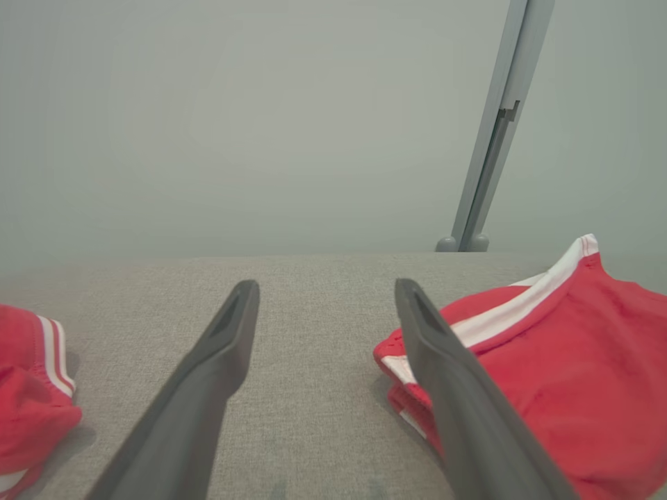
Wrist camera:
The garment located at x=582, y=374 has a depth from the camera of 201 millimeters.
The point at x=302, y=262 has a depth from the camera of 381 millimeters.
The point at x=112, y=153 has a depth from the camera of 556 millimeters.
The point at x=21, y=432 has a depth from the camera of 148 millimeters.
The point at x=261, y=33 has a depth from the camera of 505 millimeters.
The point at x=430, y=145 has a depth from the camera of 621 millimeters.
